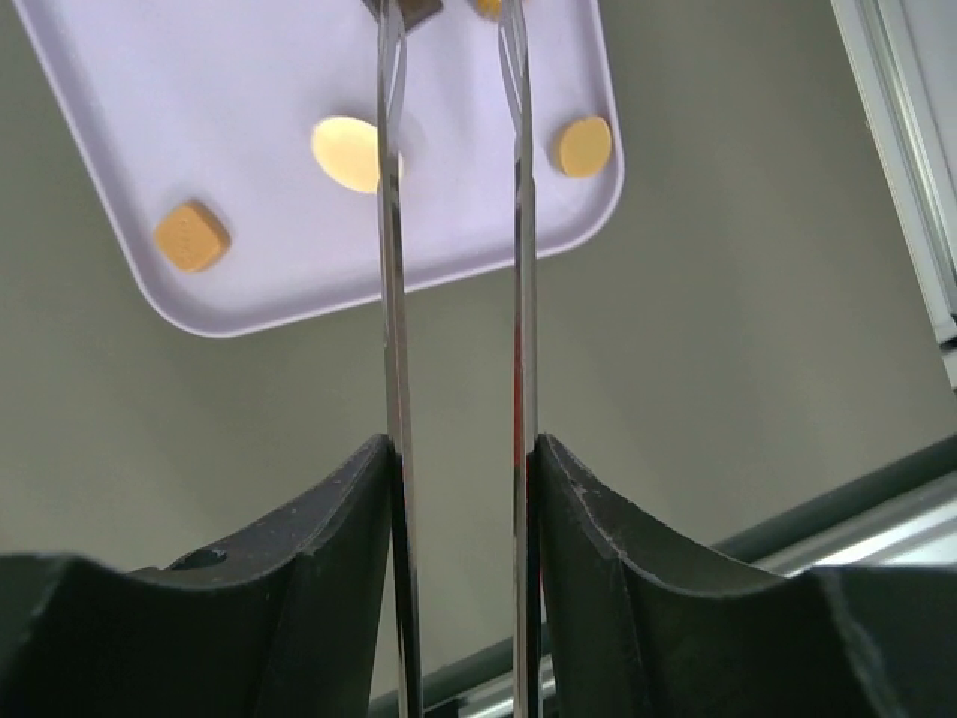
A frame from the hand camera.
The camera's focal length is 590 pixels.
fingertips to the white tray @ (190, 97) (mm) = 206
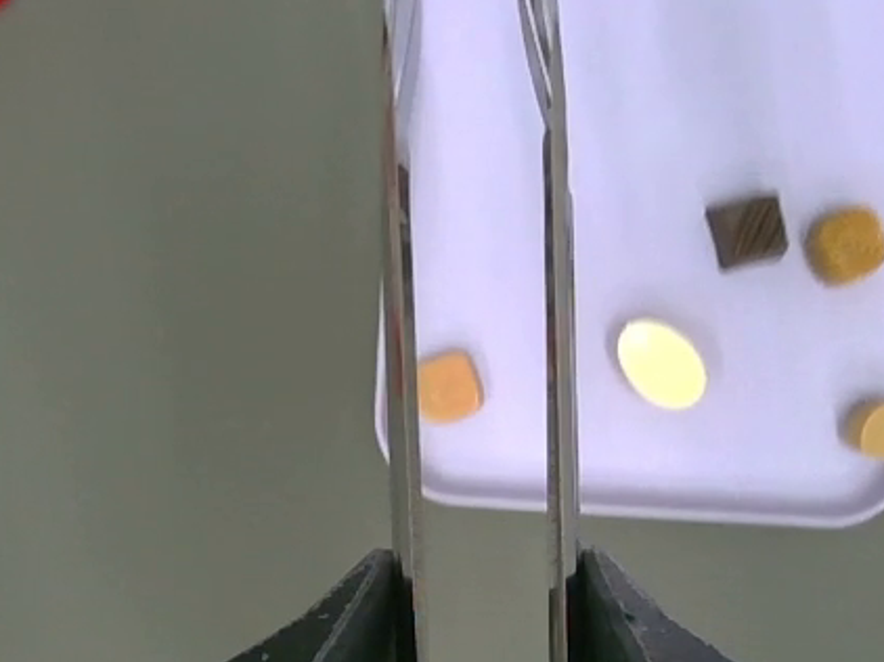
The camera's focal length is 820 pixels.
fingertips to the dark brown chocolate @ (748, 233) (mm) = 227
